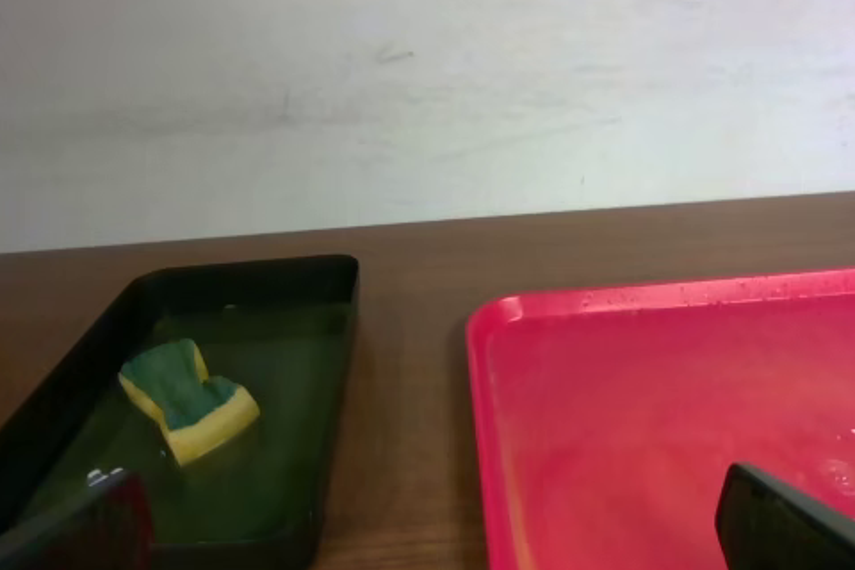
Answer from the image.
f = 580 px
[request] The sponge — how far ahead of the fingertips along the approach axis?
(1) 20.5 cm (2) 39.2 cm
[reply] 1
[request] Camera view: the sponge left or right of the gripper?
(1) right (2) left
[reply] 2
